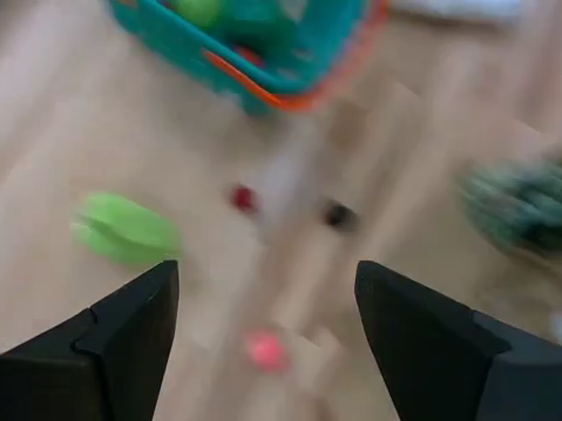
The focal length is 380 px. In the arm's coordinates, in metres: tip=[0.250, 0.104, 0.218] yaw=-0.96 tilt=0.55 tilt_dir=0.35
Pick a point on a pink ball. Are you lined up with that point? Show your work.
Pink ball: pixel (268, 357)
Where the gripper would land: (211, 283)
Offset right in the image ≈ 0.050 m
Offset up in the image ≈ -0.063 m
Image right, in the arm's axes = (cos(yaw), sin(yaw)) = (cos(-0.96), sin(-0.96)) = (0.574, -0.819)
Image up, in the arm's axes = (-sin(yaw), cos(yaw)) = (0.819, 0.574)
Move = offset right × image right + offset up × image up = 0.050 × (0.574, -0.819) + (-0.063) × (0.819, 0.574) = (-0.023, -0.077) m
New position = tip + move = (0.250, 0.104) + (-0.023, -0.077) = (0.227, 0.027) m
Length of the move = √((-0.023)² + (-0.077)²) = 0.080 m
Lined up (within 0.02 m)? 0.080 ≥ 0.02, so no
